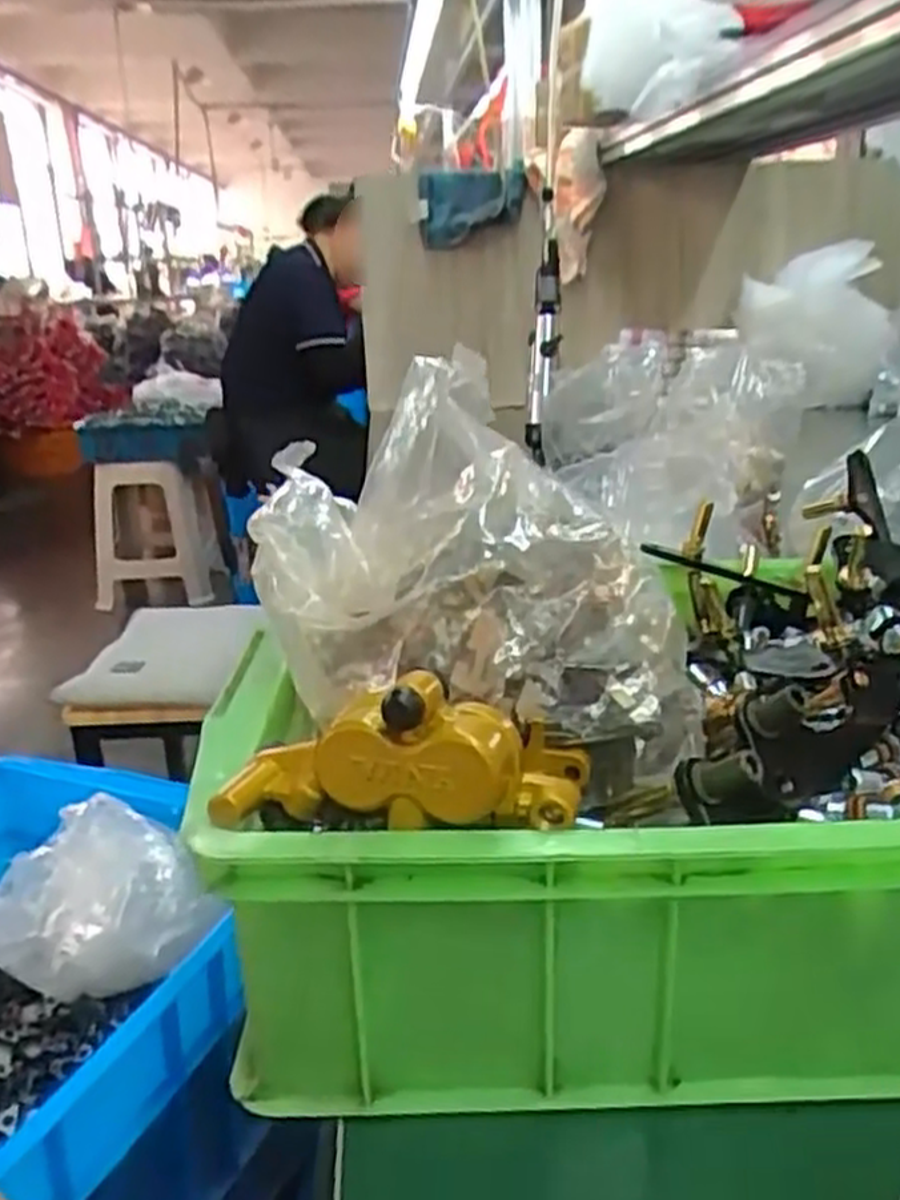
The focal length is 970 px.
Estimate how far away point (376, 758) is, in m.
0.296
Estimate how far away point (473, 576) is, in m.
0.348
